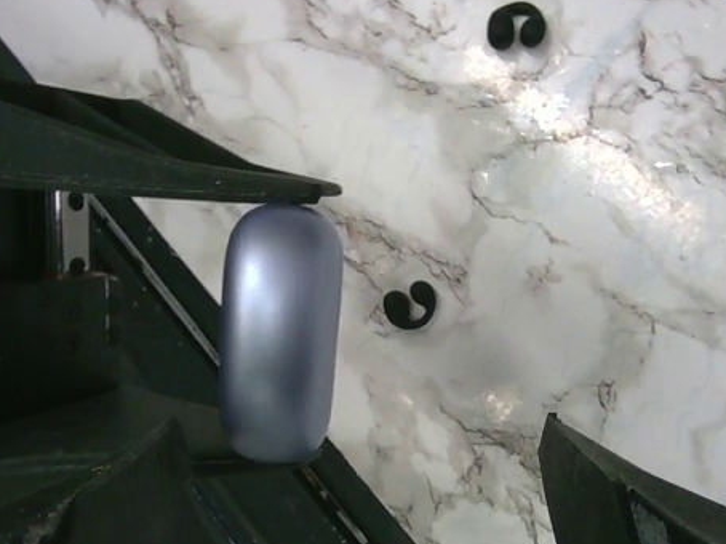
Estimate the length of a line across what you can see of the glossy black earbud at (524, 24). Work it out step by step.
Actual size ≈ 2.6 cm
Edge pixels: (488, 28), (546, 22)
Size in pixels = √((546 − 488)² + (28 − 22)²) = 58 px
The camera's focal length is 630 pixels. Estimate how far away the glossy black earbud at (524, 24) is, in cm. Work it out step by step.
Distance from the camera = focal length × actual size ÷ size in pixels = 630 × 2.6 ÷ 58 = 28.2 cm
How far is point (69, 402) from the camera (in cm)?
19.0
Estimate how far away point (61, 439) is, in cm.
16.2
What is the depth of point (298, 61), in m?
0.348
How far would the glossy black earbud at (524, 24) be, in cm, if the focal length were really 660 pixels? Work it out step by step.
Distance from the camera = focal length × actual size ÷ size in pixels = 660 × 2.6 ÷ 58 = 29.6 cm
